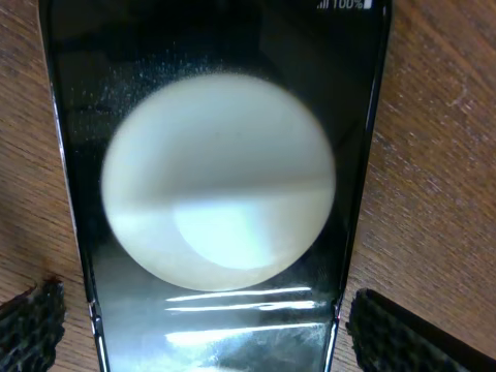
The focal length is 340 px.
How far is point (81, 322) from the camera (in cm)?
10.2
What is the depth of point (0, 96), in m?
0.078
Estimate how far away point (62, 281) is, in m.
0.097
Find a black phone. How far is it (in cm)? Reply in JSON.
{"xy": [126, 45], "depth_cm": 7.2}
